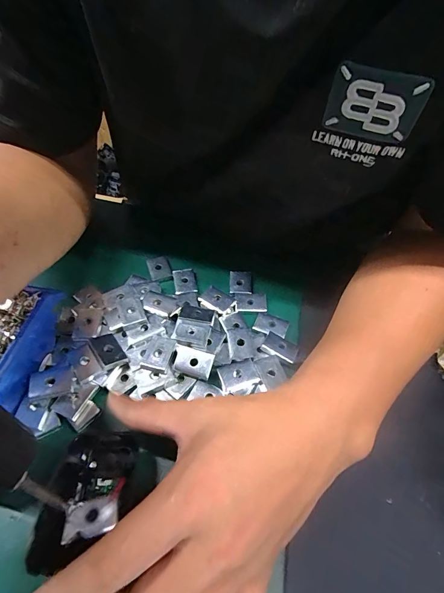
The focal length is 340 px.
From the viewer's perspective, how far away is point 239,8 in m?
0.155

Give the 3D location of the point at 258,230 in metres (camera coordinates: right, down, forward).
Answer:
(0.034, -0.061, 0.310)

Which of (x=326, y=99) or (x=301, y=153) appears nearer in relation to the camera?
(x=326, y=99)

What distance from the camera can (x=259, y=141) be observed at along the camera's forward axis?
214 millimetres

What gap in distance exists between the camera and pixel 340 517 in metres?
0.199

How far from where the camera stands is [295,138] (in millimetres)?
201

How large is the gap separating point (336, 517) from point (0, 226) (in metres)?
0.250

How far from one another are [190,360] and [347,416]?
0.115m

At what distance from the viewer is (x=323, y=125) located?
0.187m

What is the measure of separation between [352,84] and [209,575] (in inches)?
9.27

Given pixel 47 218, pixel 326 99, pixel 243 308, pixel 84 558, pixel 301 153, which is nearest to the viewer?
pixel 84 558

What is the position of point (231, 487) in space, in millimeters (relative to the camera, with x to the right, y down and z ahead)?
(4, 86, 153)

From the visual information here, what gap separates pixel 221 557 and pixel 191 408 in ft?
0.233

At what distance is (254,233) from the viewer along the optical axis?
31.5cm

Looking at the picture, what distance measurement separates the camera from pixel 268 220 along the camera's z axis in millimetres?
291

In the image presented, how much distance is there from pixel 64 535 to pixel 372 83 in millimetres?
274

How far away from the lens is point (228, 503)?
0.149 meters

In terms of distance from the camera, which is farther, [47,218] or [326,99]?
[47,218]

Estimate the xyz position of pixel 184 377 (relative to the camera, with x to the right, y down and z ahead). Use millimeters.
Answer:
(-28, 61, 252)

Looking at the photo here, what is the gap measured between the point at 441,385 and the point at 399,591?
13.5cm

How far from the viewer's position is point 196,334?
0.263 meters

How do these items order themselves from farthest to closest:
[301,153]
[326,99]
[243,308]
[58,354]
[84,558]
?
[243,308]
[58,354]
[301,153]
[326,99]
[84,558]

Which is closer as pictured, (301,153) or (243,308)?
(301,153)
